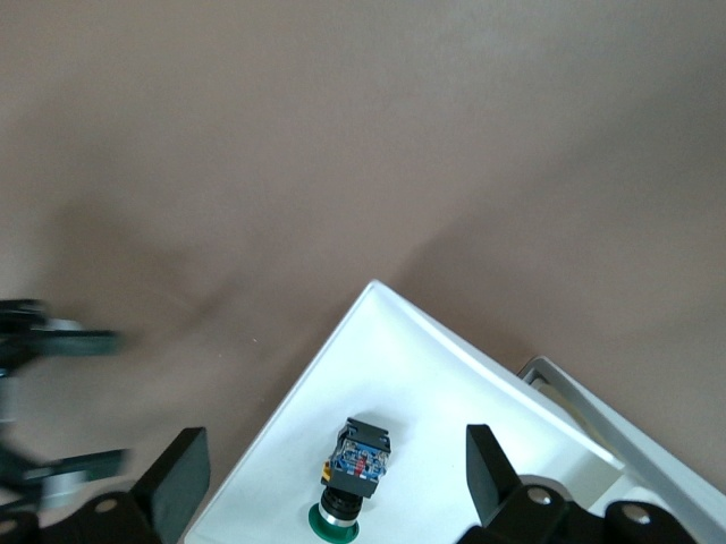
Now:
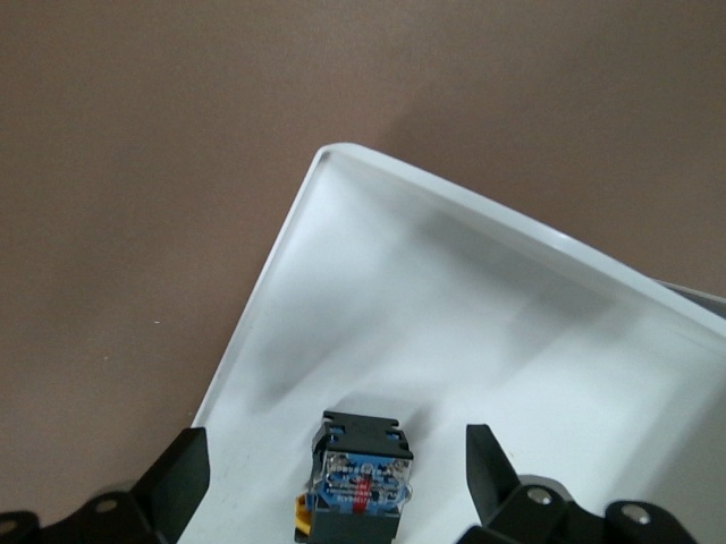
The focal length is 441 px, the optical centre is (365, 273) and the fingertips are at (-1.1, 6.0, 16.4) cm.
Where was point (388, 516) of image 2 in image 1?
[372, 480]
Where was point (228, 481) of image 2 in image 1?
[288, 445]
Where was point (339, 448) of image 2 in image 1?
[352, 439]
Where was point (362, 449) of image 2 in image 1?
[365, 442]
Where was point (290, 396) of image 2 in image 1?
[331, 406]
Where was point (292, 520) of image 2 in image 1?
[320, 472]
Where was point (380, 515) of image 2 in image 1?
[368, 479]
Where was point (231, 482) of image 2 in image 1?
[289, 446]
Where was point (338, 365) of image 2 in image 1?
[360, 395]
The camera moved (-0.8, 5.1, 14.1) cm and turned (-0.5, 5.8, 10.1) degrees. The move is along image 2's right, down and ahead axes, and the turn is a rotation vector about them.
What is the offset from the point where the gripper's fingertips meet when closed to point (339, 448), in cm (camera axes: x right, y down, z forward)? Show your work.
Same point in image 1: (352, 439)
Lens distortion: small
Corrected for the turn = (352, 439) rotated by (0.5, -5.8, -10.1) degrees = (337, 439)
Shift in y = 439 - 448 = -9 px, too small to triangulate
Depth ≈ 16.4 cm
Right of the camera = (x - centre x) * depth / focal length = (339 - 365) * 16.4 / 441 = -1.0 cm
Down from the camera = (y - centre y) * depth / focal length = (448 - 273) * 16.4 / 441 = 6.5 cm
From the fingertips = (right, down, depth) - fingertips = (-1.0, 6.5, 16.4) - (-1.1, 6.0, 16.4) = (0.1, 0.5, 0.0) cm
If I closed now, would that point be between the fingertips? yes
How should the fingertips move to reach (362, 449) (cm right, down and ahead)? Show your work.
Same point in image 1: (365, 442)
Lens distortion: small, but the parallax is too slight for a reliable depth
Depth ≈ 16.6 cm
Right of the camera = (x - centre x) * depth / focal length = (362 - 365) * 16.6 / 441 = -0.1 cm
Down from the camera = (y - centre y) * depth / focal length = (449 - 273) * 16.6 / 441 = 6.6 cm
From the fingertips = (right, down, depth) - fingertips = (-0.1, 6.6, 16.6) - (-1.1, 6.0, 16.4) = (1.0, 0.6, 0.2) cm
If I closed now, would that point be between the fingertips? yes
